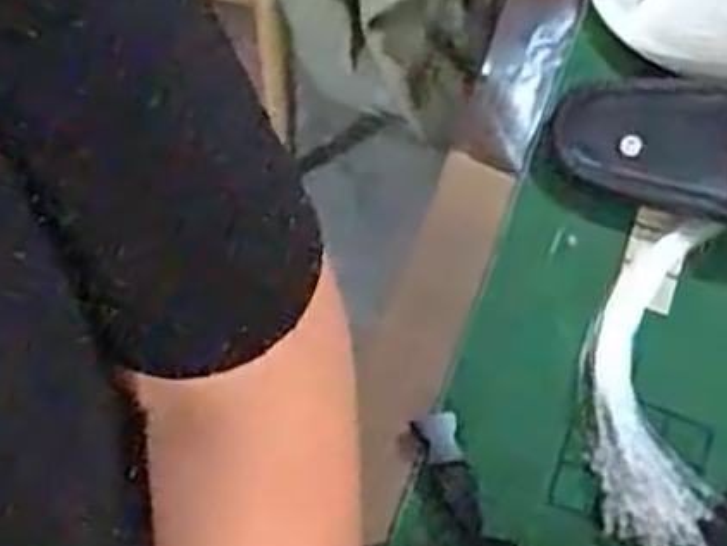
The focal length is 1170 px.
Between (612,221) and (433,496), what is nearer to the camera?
(433,496)

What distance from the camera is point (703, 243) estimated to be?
826 millimetres

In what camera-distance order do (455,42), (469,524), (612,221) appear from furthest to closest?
(455,42) → (612,221) → (469,524)

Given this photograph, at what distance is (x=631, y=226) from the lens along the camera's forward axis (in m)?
0.833

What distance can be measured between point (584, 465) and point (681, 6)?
0.347m

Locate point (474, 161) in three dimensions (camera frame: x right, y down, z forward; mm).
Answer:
(82, -84, 873)

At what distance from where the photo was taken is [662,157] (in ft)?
2.748

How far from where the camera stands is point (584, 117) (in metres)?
0.863

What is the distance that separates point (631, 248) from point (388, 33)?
39.4cm

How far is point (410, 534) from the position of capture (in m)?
0.744

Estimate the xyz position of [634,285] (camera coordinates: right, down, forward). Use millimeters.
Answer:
(185, 7, 818)

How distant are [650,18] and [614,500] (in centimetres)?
35.7

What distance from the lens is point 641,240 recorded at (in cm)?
82.7

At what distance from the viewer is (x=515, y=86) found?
0.885 metres

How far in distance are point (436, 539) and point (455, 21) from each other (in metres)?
0.540

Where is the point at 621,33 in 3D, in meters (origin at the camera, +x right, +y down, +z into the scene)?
(0.192, -0.180, 0.884)

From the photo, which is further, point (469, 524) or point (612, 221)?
point (612, 221)

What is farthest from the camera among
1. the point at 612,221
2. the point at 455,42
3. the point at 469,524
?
the point at 455,42

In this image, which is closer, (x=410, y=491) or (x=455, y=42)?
(x=410, y=491)

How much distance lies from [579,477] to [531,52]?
321mm

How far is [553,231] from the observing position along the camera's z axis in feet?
2.788

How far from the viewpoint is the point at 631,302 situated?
0.814m
